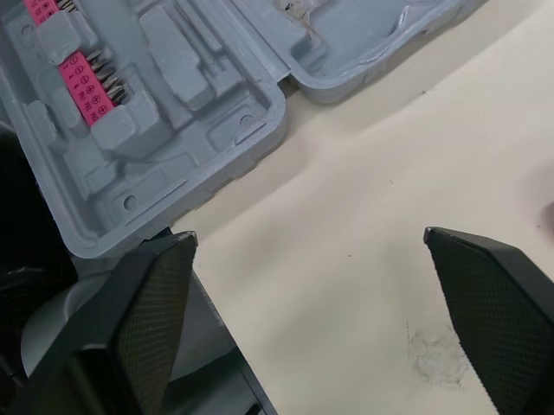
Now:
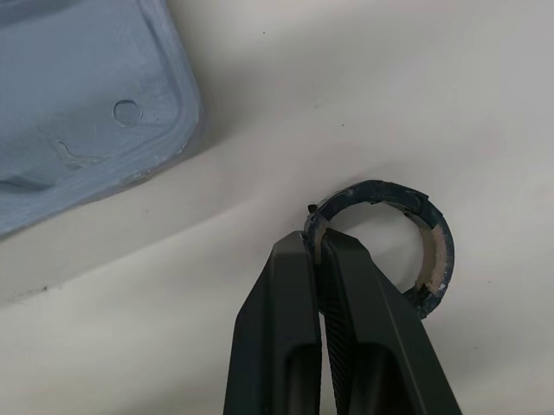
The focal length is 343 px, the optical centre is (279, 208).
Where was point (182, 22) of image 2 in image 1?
out of view
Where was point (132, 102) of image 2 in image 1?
out of view
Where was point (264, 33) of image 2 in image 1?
out of view
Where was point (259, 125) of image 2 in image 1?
out of view
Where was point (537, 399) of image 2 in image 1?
out of view
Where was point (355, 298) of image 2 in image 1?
out of view
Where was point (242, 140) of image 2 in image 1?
out of view
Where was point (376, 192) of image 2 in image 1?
out of view
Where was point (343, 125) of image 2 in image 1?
out of view
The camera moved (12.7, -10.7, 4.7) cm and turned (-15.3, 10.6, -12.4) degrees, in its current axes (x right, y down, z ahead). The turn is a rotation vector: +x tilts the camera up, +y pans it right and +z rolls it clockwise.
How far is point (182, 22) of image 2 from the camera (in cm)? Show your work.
In image 1: out of view, so can't triangulate
Depth ≈ 10.2 cm
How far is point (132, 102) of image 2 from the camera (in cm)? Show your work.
In image 1: out of view, so can't triangulate
Depth ≈ 9.7 cm
